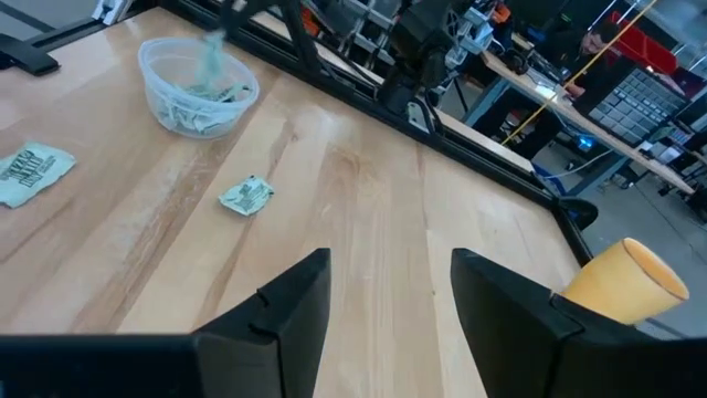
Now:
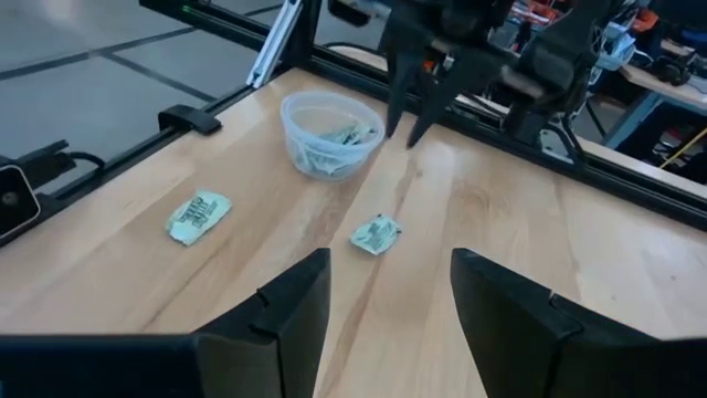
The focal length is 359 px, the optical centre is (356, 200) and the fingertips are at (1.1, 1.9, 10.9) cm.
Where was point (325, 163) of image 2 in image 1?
[194, 120]
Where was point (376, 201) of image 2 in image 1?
[248, 162]
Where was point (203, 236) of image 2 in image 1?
[37, 196]
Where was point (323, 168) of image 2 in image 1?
[191, 125]
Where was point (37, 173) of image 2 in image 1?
out of view
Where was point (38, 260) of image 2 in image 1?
out of view
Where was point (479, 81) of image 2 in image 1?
[359, 49]
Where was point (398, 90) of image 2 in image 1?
[275, 47]
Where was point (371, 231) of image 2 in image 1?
[242, 192]
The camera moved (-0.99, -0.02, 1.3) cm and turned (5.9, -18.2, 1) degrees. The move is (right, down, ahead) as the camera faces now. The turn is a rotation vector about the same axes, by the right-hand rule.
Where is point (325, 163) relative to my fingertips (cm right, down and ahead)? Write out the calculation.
Match in image 1: (194, 120)
Lens distortion: small
Corrected for the turn = (194, 120) rotated by (-5.9, 18.2, -1) degrees = (318, 165)
Shift in x = 318 − 325 = -7 px, too small to triangulate
Depth by eye ≈ 34.4 cm
Right of the camera = (x − centre x) × depth / focal length = (325 − 356) × 34.4 / 359 = -3.0 cm
Down from the camera = (y − centre y) × depth / focal length = (163 − 200) × 34.4 / 359 = -3.5 cm
From the fingertips = (right, down, depth) − fingertips = (-3.0, -3.5, 34.4) − (1.1, 1.9, 10.9) = (-4.1, -5.4, 23.5) cm
Would the fingertips close on that exact spot? no
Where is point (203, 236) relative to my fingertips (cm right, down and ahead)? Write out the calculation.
Match in image 1: (37, 196)
Lens distortion: small
Corrected for the turn = (37, 196) rotated by (-5.9, 18.2, -1) degrees = (200, 234)
Shift in x = 200 − 203 = -3 px, too small to triangulate
Depth by eye ≈ 27.4 cm
Right of the camera = (x − centre x) × depth / focal length = (203 − 356) × 27.4 / 359 = -11.7 cm
Down from the camera = (y − centre y) × depth / focal length = (236 − 200) × 27.4 / 359 = 2.7 cm
From the fingertips = (right, down, depth) − fingertips = (-11.7, 2.7, 27.4) − (1.1, 1.9, 10.9) = (-12.8, 0.8, 16.5) cm
Would the fingertips close on that exact spot? no
